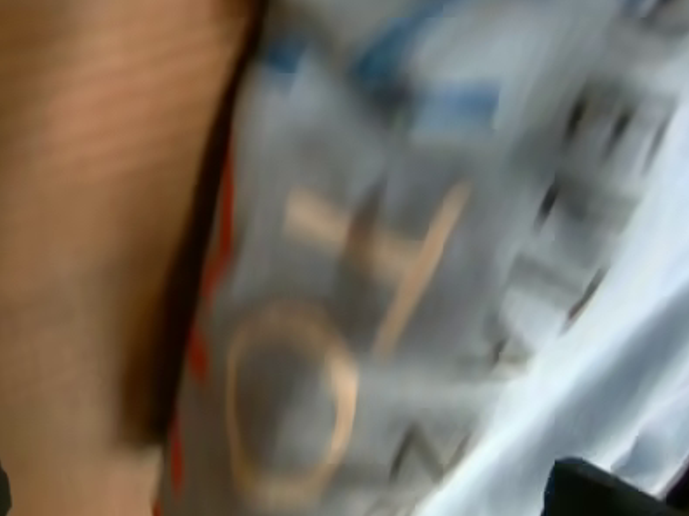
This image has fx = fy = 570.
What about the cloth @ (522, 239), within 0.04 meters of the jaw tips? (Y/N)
N.
